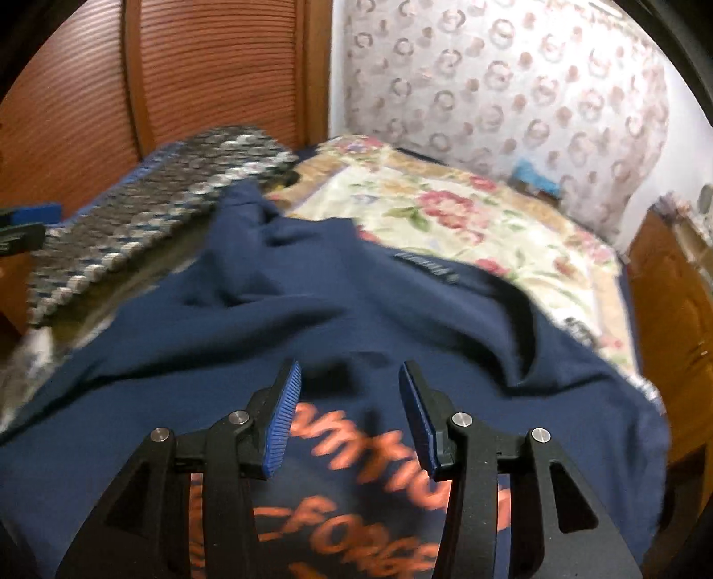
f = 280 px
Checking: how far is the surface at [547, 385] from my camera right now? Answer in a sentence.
In camera coordinates, the surface at [547, 385] has a depth of 14.2 cm.

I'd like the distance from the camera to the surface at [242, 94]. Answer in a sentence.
The surface at [242, 94] appears at a camera distance of 72.7 cm.

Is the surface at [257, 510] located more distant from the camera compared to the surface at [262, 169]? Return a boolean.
False

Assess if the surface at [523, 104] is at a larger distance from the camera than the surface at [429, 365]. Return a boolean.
True

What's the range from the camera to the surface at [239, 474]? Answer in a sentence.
In this image, the depth of the surface at [239, 474] is roughly 5.3 cm.

